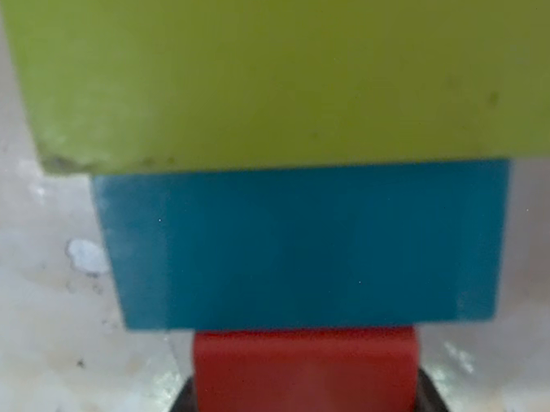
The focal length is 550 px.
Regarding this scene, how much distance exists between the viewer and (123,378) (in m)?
0.105

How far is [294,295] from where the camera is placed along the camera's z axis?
0.239 ft

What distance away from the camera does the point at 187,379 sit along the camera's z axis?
97mm

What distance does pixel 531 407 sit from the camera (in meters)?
0.103

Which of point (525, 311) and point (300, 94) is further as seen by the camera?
point (525, 311)

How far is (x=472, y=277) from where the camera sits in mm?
70

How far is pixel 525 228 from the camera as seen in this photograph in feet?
0.270

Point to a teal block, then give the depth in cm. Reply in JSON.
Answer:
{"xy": [302, 246], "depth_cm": 6.9}

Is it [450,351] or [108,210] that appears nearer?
[108,210]

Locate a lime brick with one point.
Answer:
(293, 10)

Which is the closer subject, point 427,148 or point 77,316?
point 427,148

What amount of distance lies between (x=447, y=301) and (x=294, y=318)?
20 millimetres

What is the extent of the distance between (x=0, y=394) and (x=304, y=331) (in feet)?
0.210

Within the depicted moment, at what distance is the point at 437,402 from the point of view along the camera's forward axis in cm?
8.9

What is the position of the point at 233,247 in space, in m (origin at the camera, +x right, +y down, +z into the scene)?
(-0.005, 0.004, 0.070)

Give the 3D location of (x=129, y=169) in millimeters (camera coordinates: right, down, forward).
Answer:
(-16, -4, 62)

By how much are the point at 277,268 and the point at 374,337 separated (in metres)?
0.017

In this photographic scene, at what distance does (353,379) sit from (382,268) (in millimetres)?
17

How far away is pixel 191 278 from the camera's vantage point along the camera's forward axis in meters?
0.073
